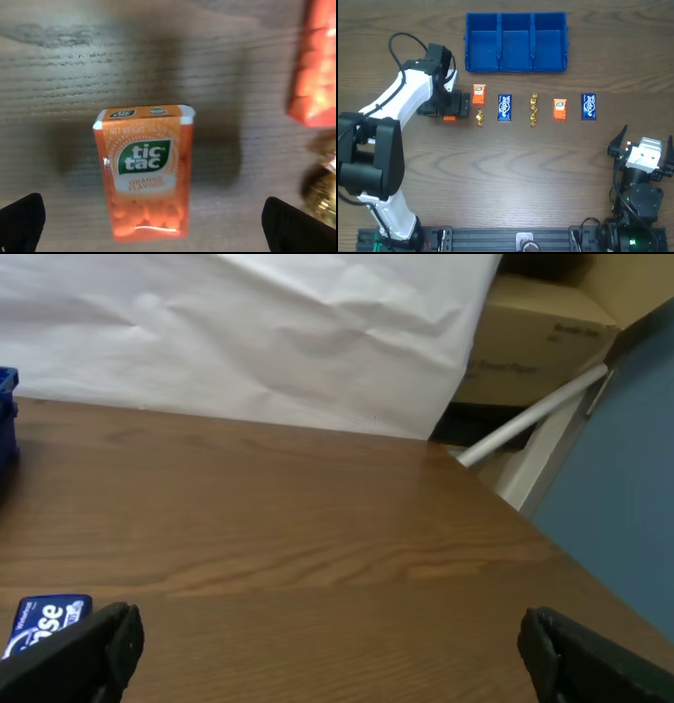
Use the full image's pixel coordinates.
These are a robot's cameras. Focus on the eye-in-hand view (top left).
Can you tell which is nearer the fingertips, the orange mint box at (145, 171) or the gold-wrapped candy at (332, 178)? the orange mint box
